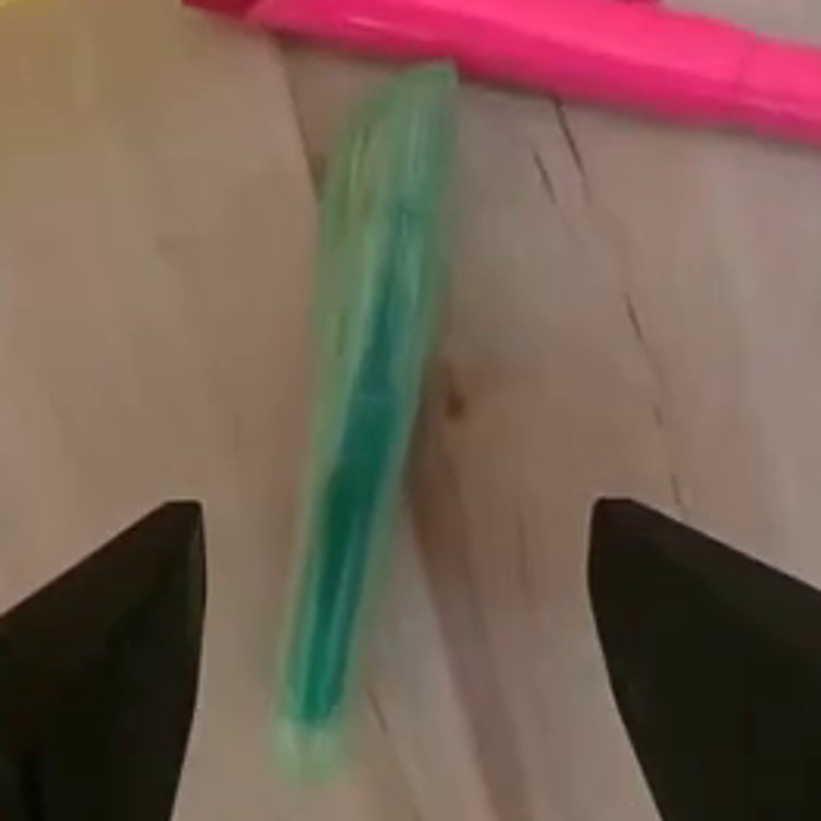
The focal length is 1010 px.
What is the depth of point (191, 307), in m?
0.13
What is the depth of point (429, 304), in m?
0.12
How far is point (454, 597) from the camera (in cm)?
13.1
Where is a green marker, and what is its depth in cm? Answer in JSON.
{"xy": [363, 401], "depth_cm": 12.0}
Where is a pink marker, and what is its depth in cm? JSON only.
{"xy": [744, 73], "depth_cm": 11.5}
